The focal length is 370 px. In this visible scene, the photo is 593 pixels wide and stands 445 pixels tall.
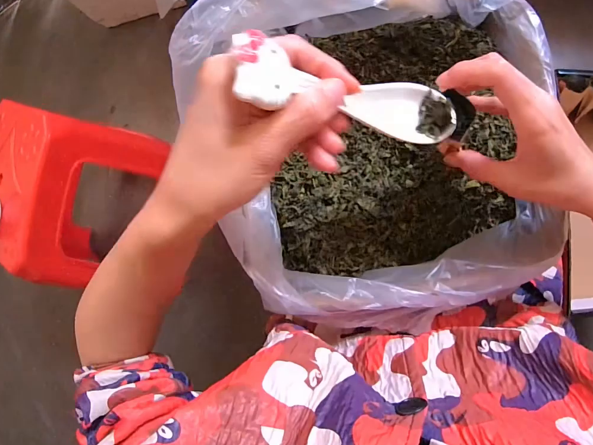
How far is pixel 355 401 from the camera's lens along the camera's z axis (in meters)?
0.206

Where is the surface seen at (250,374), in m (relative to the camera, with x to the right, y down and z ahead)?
(-0.032, 0.100, 0.225)

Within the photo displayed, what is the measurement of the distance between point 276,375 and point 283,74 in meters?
0.184

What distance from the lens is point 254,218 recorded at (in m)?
0.303

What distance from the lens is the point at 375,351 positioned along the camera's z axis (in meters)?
0.289

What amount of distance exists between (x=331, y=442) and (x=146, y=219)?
0.166 meters

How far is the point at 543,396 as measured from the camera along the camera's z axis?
7.63 inches

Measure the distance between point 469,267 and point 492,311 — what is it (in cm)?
8.6

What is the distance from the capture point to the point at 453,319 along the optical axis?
1.095ft

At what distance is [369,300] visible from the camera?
287 millimetres

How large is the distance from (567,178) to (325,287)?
0.200 metres

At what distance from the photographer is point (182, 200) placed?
0.613 ft

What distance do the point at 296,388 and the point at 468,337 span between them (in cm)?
14.1

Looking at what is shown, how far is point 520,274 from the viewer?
0.265 metres

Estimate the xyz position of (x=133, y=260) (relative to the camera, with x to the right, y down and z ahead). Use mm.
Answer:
(-101, 27, 210)

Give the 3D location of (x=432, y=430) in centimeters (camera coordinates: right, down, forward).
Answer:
(7.6, 13.2, 18.8)

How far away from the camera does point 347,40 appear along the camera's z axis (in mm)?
320
